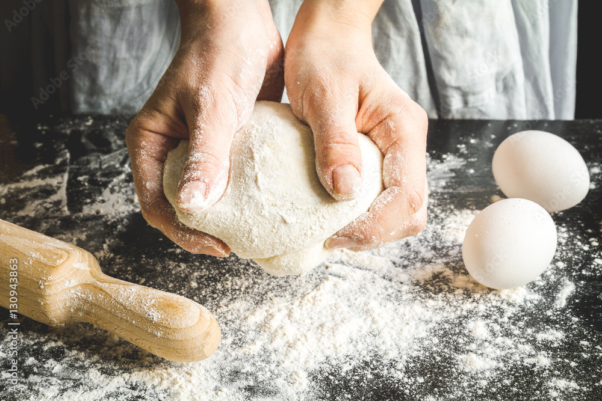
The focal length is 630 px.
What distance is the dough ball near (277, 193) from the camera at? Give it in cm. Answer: Approx. 31.2 cm.
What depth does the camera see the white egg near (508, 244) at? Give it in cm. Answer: Approx. 36.0 cm.
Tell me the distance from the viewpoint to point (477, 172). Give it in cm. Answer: Approx. 49.1 cm.
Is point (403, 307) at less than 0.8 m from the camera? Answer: Yes.
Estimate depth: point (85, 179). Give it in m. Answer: Approx. 0.481 m.
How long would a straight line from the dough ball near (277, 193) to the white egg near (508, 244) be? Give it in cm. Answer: Approx. 14.3 cm.
